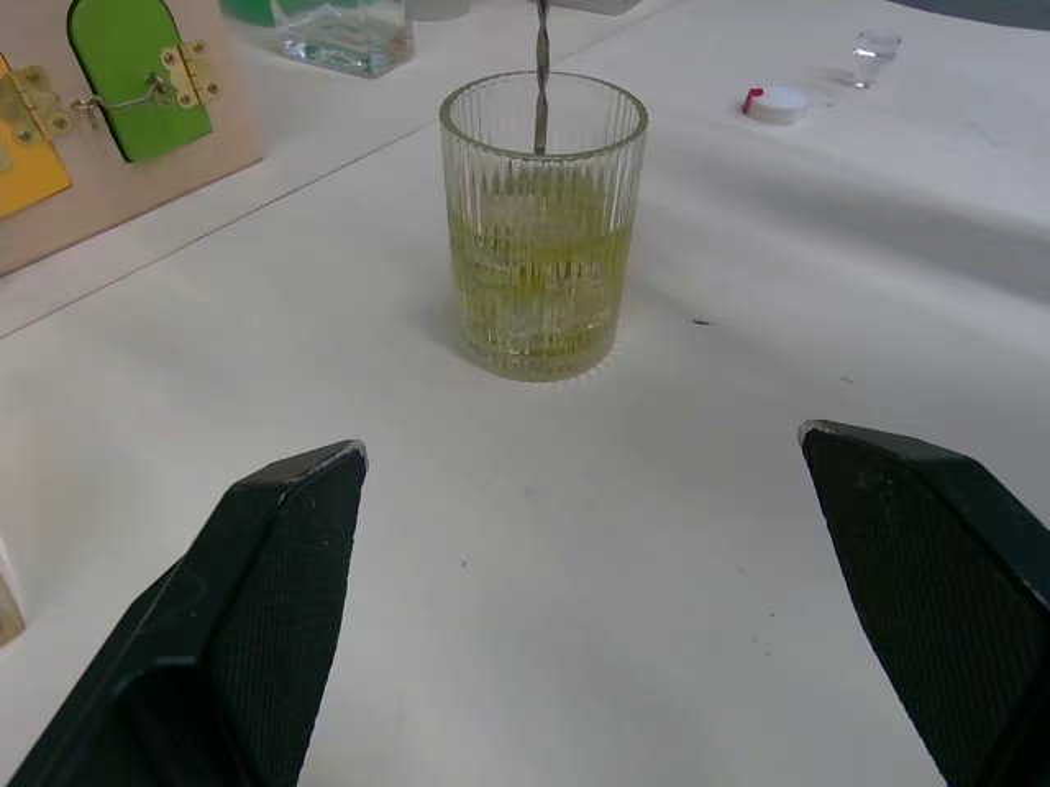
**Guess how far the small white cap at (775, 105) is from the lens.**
40.1 cm

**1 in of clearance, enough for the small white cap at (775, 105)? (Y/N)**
N

